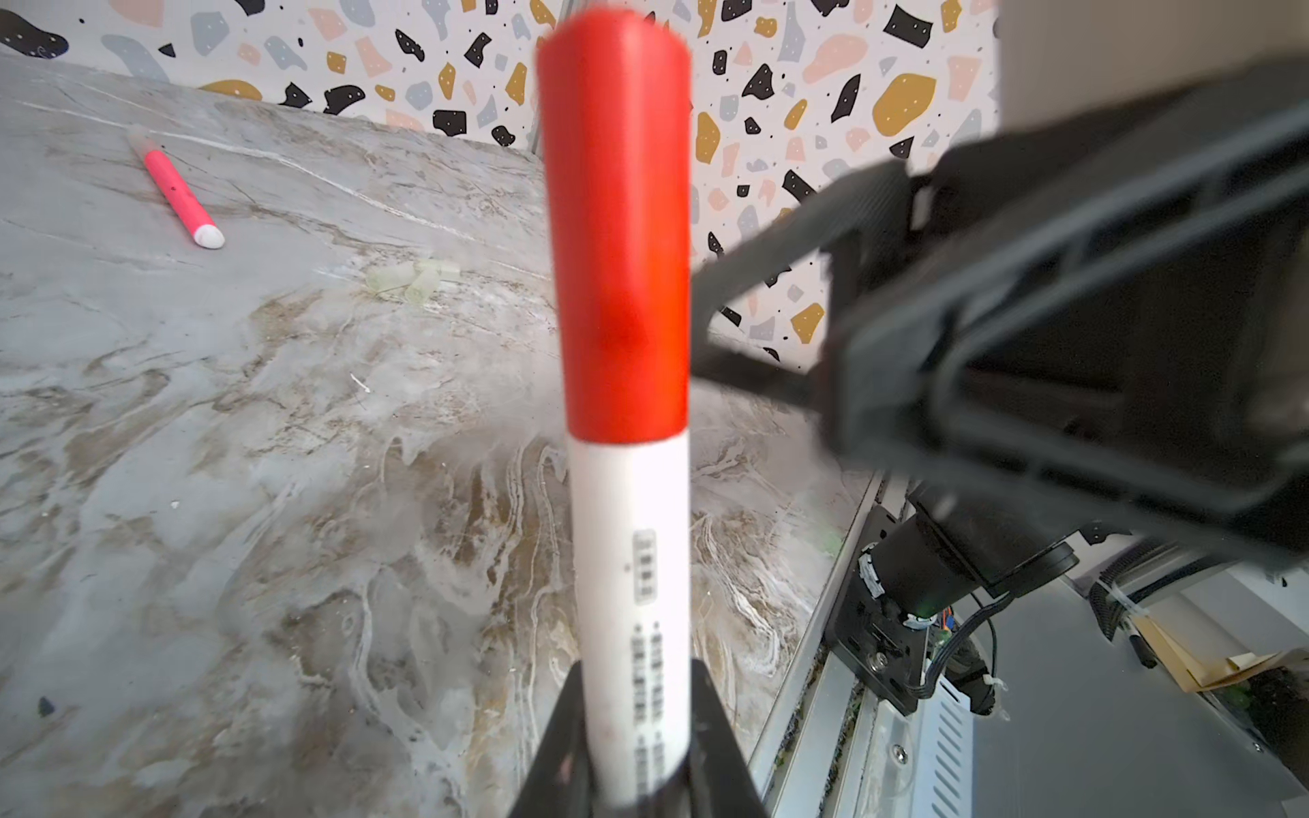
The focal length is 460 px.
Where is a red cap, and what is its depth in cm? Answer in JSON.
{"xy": [615, 66], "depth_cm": 4.3}
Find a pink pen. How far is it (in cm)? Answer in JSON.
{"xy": [188, 208], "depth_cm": 31.1}
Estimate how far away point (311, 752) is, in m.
0.172
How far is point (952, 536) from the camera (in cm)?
31.8
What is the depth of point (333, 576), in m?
0.214
